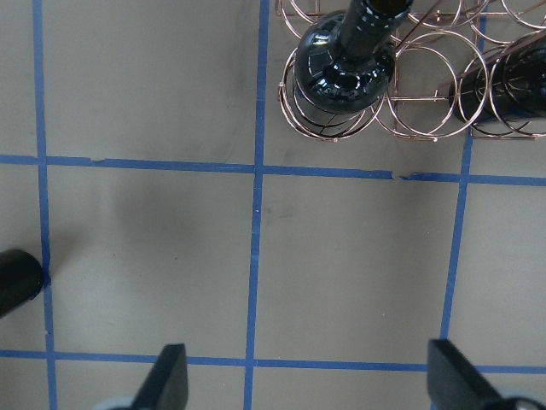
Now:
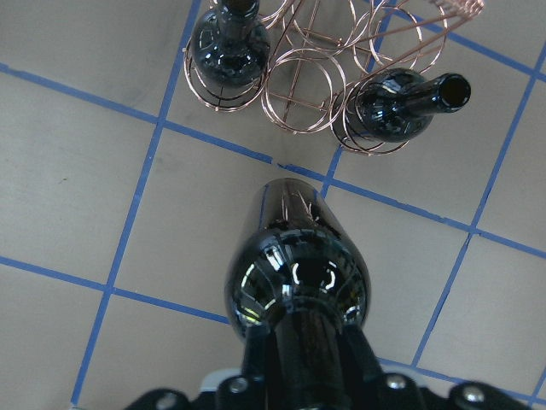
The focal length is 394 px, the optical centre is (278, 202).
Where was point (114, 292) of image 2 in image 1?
[257, 364]
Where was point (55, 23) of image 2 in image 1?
[123, 99]
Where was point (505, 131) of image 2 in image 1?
out of view
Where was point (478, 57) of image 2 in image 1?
out of view
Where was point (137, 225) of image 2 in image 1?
[262, 287]
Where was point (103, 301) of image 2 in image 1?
[247, 377]
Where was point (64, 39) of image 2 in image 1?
[137, 112]
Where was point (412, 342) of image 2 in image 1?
out of view
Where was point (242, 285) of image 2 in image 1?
moved
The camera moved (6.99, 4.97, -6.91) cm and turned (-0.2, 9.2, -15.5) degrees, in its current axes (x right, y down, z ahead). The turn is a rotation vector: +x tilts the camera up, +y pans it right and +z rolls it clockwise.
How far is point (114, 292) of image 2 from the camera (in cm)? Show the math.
In image 1: (257, 364)
Lens distortion: small
With the camera's turn undone = (257, 364) rotated by (0.2, -9.2, 15.5) degrees = (149, 347)
Disparity in y = 347 - 292 = 55 px
Pixels from centre = 347 - 202 = 145 px
Depth = (focal length · move down - pixels from centre · move ahead) / disparity = (394 · 4.97 - 145 · (-6.91)) / 55 = (1958.18 - (-1001.95)) / 55 = 2960.13 / 55 = 53.8 cm
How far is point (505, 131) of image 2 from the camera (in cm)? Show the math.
In image 1: out of view, so can't triangulate
Estimated depth ≈ 56.8 cm
